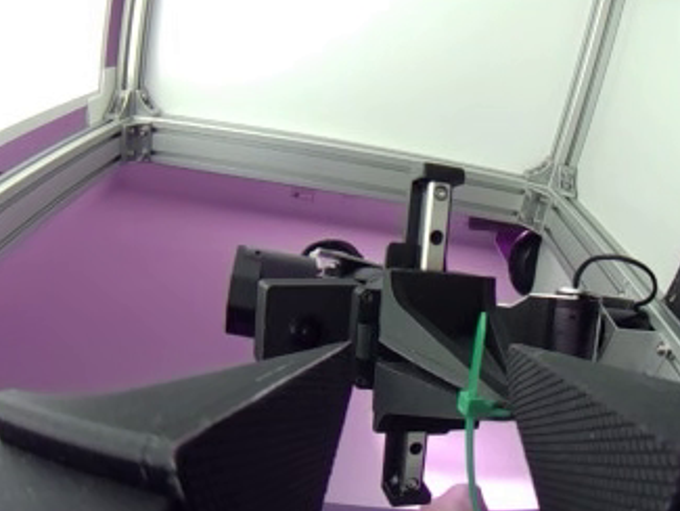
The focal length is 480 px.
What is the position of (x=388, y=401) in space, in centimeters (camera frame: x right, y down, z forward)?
(1.8, 5.8, 18.4)

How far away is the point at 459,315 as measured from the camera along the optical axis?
7.50 inches

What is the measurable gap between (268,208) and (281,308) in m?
2.871

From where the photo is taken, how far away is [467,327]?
0.190 m

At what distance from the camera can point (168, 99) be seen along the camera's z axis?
759 mm

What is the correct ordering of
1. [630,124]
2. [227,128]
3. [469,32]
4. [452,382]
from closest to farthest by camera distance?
[452,382], [630,124], [469,32], [227,128]

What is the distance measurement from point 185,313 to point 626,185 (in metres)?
1.865

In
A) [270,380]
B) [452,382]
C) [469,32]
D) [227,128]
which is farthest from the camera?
[227,128]

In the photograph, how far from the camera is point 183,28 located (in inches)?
27.57

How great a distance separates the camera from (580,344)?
388 mm

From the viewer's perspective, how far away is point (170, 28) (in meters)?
0.701

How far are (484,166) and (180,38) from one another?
0.563 m

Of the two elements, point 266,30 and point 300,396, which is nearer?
point 300,396

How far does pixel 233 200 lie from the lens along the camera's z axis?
305.3 cm

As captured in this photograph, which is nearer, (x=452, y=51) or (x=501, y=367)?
(x=501, y=367)

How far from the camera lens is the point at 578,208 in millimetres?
659

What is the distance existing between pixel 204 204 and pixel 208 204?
0.029 m

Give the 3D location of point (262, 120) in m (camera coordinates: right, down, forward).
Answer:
(-0.134, -0.221, 0.767)

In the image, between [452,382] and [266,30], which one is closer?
[452,382]

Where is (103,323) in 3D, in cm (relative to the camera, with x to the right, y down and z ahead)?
(-103.2, 29.6, 186.5)

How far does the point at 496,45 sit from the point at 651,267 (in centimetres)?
42.6

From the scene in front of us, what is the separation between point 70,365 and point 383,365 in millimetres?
1842

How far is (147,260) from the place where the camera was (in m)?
2.319
